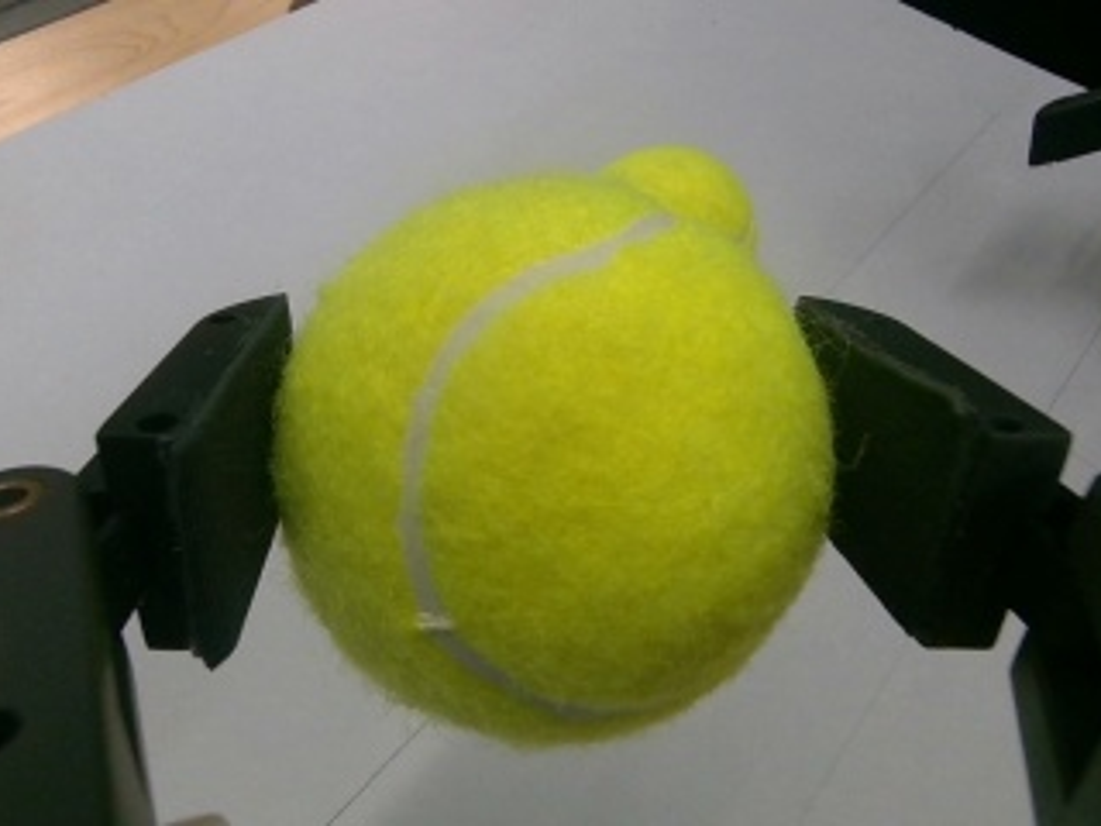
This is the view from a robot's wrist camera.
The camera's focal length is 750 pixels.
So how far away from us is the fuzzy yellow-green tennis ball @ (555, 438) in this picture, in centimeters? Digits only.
7.6
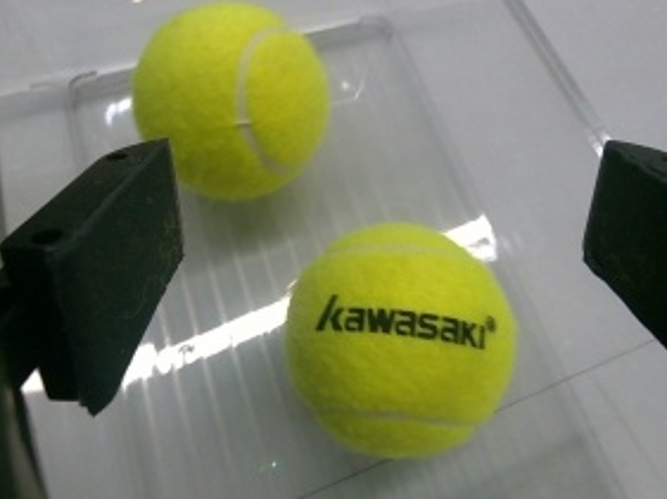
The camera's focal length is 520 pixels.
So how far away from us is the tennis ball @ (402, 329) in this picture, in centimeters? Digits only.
12.5
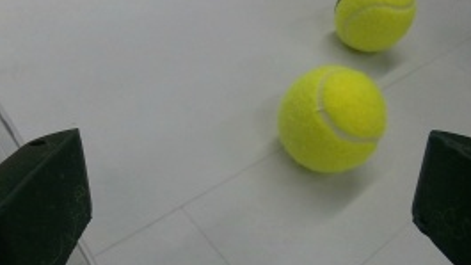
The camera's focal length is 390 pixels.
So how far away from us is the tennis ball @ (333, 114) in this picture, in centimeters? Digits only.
21.5
